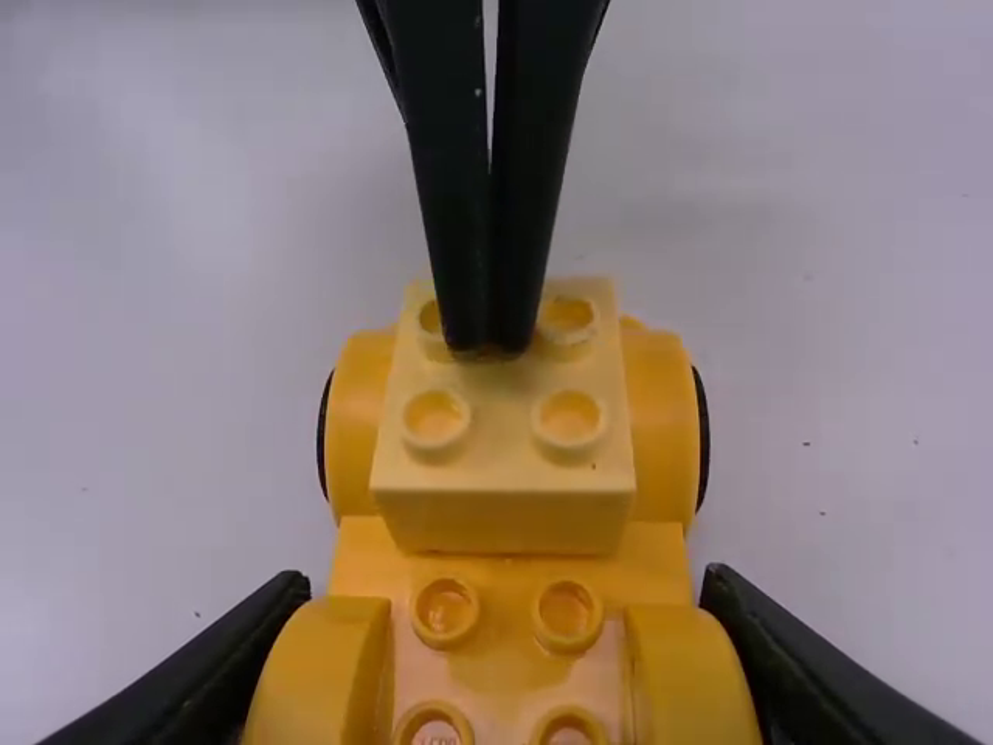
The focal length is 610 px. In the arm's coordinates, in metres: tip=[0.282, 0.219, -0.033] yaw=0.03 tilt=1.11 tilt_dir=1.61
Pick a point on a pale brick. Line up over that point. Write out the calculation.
Pale brick: at (505, 494)
Spot straight below the gripper: (502, 602)
Offset right in the image: about 0.001 m
Offset up in the image: about 0.002 m
Image right, in the arm's axes = (cos(yaw), sin(yaw)) = (cos(0.03), sin(0.03)) = (1.000, 0.030)
Image up, in the arm's axes = (-sin(yaw), cos(yaw)) = (-0.030, 1.000)
Move = offset right * image right + offset up * image up = 0.001 * (1.000, 0.030) + 0.002 * (-0.030, 1.000) = (0.001, 0.002) m
Goal = tip + move = (0.282, 0.219) + (0.001, 0.002) = (0.283, 0.221) m
Length of the move = sqrt(0.001^2 + 0.002^2) = 0.002 m
Lined up before the move (within 0.02 m)? 0.002 < 0.02, so yes
